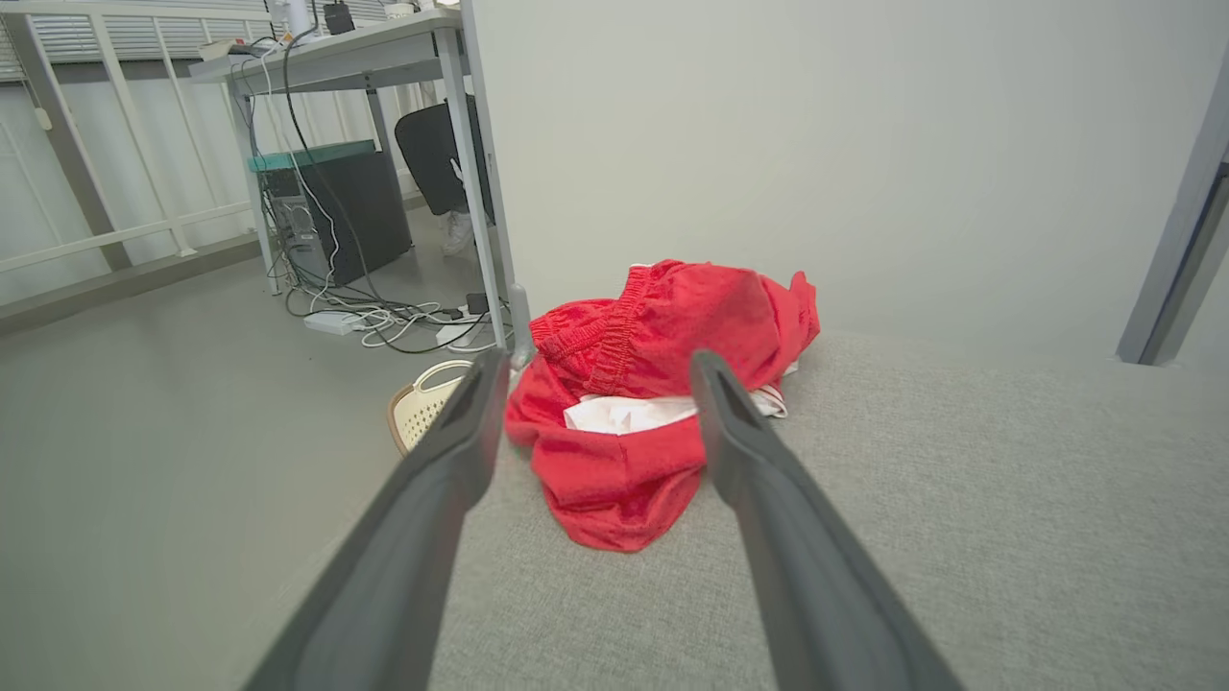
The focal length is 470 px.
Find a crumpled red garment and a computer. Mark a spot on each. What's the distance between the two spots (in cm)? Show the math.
Crumpled red garment: pixel (663, 317), depth ≈ 27.7 cm
Computer: pixel (347, 207), depth ≈ 175.0 cm
Offset across the image ≈ 112.9 cm
Depth offset = 175.0 - 27.7 = 147.3 cm
Total distance = √(offset across the image² + depth offset²) = √(112.9² + 147.3²) = 185.6 cm
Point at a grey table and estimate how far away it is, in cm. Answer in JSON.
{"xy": [960, 499], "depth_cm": 24.9}
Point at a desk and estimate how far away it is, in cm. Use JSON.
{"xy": [326, 53], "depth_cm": 106.7}
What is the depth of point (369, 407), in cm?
109.1
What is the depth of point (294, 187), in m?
1.60
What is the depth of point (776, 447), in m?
0.08
